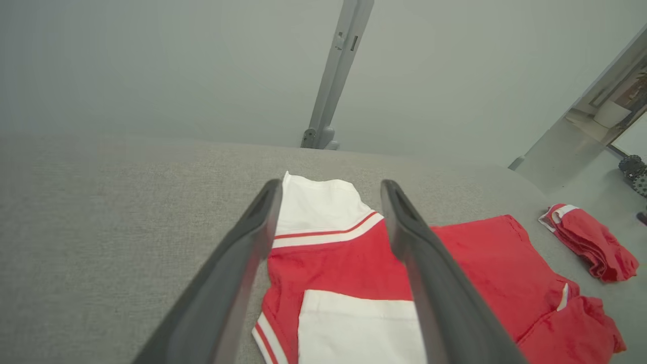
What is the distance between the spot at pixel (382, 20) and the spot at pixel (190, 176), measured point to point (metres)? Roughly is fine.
0.55 m
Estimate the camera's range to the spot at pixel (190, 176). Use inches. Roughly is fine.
12 in
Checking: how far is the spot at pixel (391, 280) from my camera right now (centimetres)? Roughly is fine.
27 cm
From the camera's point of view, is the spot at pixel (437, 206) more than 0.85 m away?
No
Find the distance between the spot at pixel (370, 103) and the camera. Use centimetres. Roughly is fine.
74 cm
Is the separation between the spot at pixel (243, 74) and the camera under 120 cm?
Yes
